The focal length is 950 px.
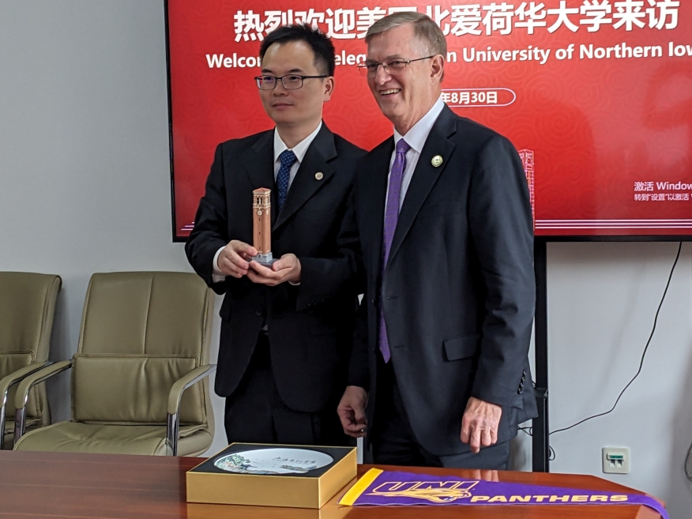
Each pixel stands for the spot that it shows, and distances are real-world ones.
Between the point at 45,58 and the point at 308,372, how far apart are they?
2.10m

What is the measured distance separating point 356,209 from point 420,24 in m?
0.47

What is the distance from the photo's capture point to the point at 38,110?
3.85 m

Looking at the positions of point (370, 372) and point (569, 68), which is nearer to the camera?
point (370, 372)

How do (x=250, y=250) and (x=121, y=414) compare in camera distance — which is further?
(x=121, y=414)

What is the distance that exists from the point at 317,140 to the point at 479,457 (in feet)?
3.24

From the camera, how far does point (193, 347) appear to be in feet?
11.8

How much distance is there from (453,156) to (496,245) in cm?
24

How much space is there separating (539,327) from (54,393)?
2041 mm

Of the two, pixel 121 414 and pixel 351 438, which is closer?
pixel 351 438

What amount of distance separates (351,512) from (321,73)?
152 cm

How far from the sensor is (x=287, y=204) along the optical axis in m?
2.53

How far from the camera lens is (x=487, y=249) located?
2103 mm

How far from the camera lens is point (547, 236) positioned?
10.9 feet

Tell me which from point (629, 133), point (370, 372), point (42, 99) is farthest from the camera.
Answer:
point (42, 99)

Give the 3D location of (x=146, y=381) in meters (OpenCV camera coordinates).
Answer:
(-0.76, 0.47, 3.63)

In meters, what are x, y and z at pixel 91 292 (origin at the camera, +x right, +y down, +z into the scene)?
(-1.01, 0.13, 3.74)

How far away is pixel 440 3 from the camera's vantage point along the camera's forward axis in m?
3.32

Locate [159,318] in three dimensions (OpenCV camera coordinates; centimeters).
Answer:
(-72, 23, 367)

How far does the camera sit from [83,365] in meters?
3.66

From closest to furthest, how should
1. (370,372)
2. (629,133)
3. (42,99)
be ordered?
(370,372)
(629,133)
(42,99)

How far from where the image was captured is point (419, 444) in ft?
7.10

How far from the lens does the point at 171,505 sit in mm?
1612
